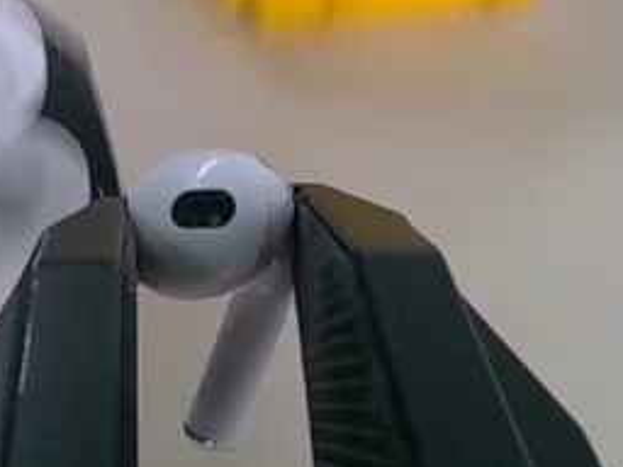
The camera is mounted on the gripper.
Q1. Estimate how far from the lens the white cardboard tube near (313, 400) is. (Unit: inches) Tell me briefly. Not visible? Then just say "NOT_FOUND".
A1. NOT_FOUND

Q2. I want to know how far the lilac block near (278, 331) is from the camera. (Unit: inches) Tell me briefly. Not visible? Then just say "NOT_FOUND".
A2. NOT_FOUND

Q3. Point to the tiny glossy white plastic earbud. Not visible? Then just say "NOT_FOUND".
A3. (210, 220)

